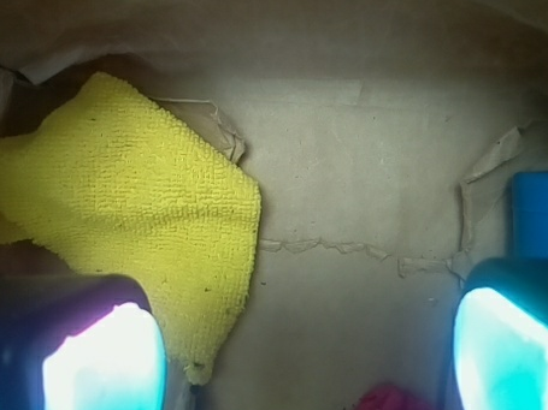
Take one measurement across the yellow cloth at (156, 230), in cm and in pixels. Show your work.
True size: about 9.9 cm
Edges: (9, 137), (249, 289)
Size in pixels = sqrt((249 - 9)^2 + (289 - 137)^2) = 284 px
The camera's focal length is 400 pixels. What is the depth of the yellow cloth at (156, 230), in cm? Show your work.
Distance from the camera = focal length * true size / size in pixels = 400 * 9.9 / 284 = 13.9 cm
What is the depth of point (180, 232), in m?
0.135
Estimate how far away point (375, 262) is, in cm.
14.6
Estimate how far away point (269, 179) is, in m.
0.150
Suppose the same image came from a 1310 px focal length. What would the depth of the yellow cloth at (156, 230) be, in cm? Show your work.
Distance from the camera = focal length * true size / size in pixels = 1310 * 9.9 / 284 = 45.7 cm
